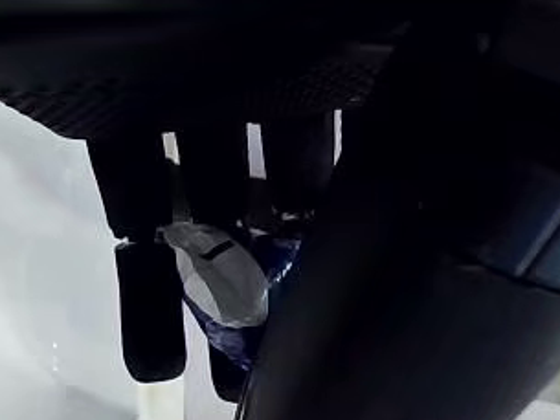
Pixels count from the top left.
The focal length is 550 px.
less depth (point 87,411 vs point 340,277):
Point 340,277.
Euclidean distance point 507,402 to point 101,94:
6cm.
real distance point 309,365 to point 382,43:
3cm.
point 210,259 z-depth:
11cm.
